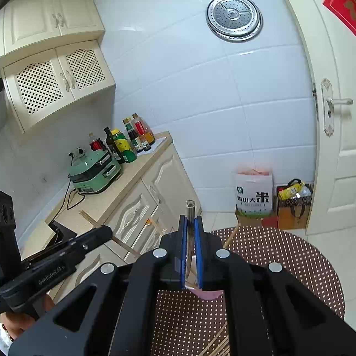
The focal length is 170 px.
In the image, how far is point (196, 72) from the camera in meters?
0.75

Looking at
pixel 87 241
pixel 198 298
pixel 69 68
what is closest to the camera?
pixel 87 241

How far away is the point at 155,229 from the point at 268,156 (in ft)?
2.58

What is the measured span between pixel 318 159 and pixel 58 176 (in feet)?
4.79

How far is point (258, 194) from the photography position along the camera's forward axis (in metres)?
0.89

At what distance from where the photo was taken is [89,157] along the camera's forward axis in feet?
2.60

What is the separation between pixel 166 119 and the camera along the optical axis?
1.02 meters

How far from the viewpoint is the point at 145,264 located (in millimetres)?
74

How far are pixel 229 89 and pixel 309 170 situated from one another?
677 mm

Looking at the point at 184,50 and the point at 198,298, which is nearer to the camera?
the point at 198,298

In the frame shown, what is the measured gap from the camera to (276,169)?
0.91 meters

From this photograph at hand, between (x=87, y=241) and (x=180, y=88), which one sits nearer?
(x=87, y=241)

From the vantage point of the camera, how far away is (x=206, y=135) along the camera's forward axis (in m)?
0.98

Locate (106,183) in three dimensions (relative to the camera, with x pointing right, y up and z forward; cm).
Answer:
(-37.0, -2.9, 81.1)

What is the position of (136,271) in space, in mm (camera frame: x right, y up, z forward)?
(-20, -44, 69)

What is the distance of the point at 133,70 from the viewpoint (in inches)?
34.26

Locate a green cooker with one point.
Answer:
[93,172]

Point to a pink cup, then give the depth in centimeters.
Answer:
[206, 293], 28.4 centimeters

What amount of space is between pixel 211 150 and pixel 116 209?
0.65 metres
